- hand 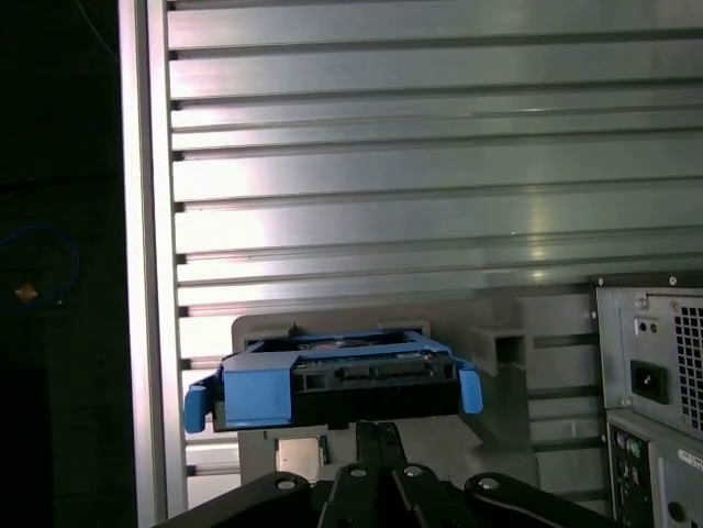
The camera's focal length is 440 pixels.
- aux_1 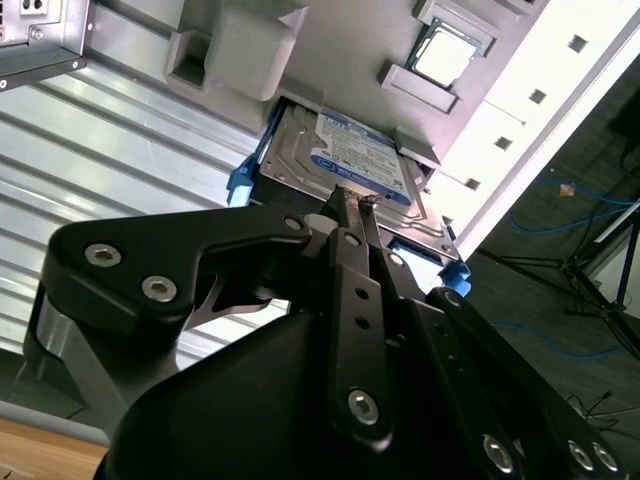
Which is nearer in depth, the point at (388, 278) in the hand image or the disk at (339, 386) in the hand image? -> the disk at (339, 386) in the hand image
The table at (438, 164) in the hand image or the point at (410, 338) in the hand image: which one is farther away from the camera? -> the table at (438, 164) in the hand image
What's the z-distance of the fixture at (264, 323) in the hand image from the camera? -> roughly 32 cm
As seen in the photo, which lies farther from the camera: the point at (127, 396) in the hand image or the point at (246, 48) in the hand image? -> the point at (127, 396) in the hand image
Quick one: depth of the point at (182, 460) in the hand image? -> roughly 32 cm
